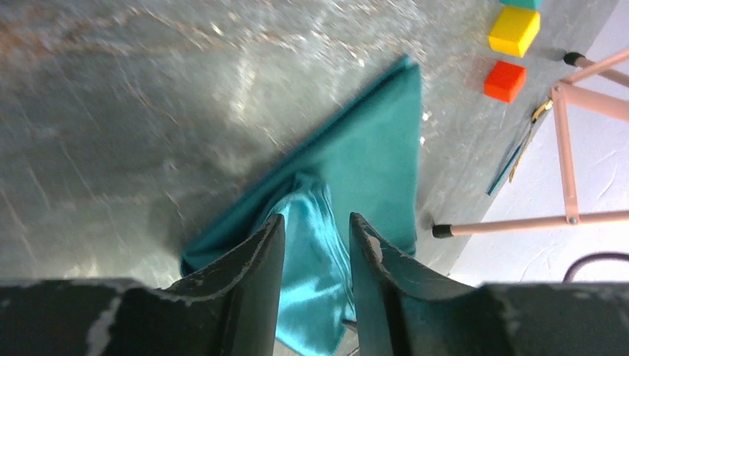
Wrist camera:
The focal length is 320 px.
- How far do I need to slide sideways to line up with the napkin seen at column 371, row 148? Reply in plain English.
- Roughly 1.3 inches right for the napkin seen at column 371, row 148.
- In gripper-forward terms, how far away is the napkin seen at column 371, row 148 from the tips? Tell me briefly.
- Something like 2.3 inches.
